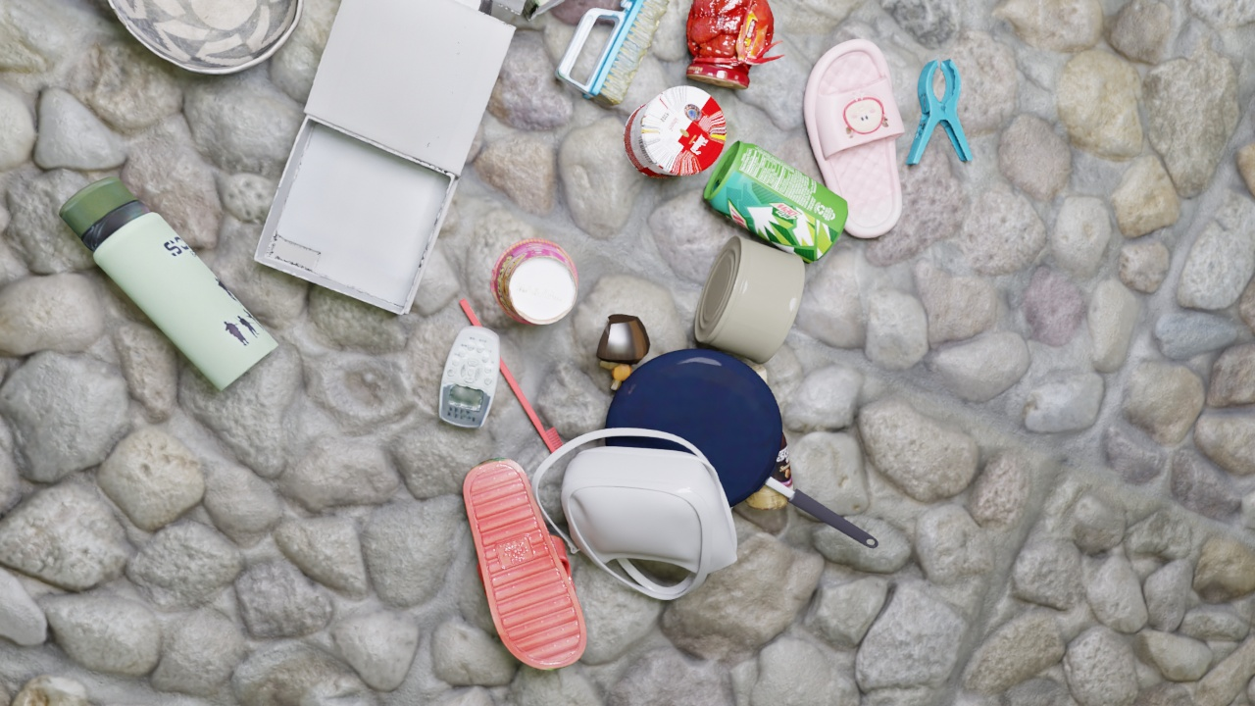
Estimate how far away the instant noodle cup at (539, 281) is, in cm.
95.8
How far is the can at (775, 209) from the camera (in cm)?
99.9
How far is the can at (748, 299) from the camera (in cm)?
99.1
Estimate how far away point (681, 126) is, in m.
0.91
